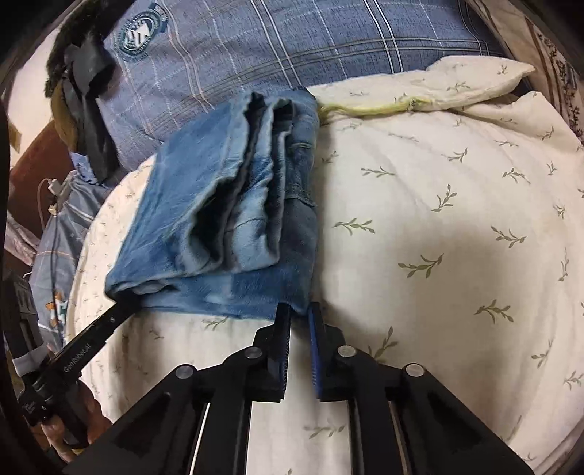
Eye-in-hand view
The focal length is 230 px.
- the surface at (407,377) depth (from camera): 0.060 m
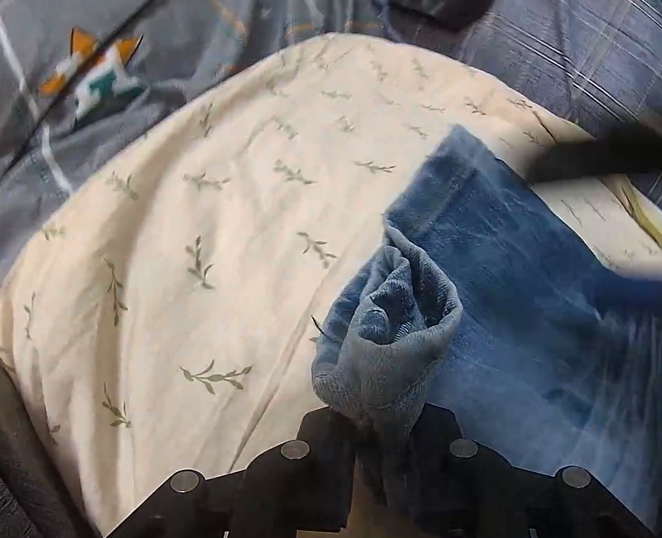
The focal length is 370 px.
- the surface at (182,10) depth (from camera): 0.306 m
